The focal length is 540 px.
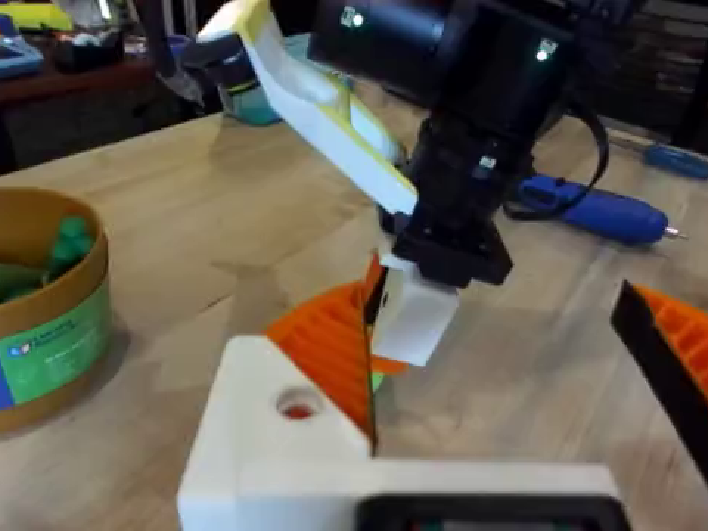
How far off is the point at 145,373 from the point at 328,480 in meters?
0.321

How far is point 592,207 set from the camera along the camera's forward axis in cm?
56.4

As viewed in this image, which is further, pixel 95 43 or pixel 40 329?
pixel 95 43

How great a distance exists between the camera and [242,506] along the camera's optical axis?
0.279ft

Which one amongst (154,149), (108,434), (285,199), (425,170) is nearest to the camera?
(425,170)

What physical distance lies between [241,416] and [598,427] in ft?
1.091

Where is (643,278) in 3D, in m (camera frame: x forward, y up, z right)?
(0.521, -0.012, 0.286)

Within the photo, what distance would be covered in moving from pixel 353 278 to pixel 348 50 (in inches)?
10.34

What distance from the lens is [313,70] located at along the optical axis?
28.2cm

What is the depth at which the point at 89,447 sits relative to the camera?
1.054ft

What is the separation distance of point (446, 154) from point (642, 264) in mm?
376

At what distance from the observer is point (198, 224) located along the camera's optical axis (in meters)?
0.536

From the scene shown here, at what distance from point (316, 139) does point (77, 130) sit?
2.505 meters

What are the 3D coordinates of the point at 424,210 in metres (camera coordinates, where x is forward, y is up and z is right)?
(0.276, 0.029, 0.036)

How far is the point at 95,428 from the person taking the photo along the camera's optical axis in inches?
13.11

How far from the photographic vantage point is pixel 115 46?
120.6 cm

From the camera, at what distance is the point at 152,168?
0.627 m

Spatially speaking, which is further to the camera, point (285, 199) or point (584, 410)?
point (285, 199)

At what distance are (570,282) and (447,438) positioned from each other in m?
0.236

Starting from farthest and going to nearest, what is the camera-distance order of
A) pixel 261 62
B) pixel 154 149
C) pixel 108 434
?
1. pixel 154 149
2. pixel 108 434
3. pixel 261 62

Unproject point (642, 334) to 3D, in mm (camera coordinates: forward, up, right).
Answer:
(154, -20, 84)

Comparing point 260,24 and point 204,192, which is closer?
point 260,24

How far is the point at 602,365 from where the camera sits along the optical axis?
413mm
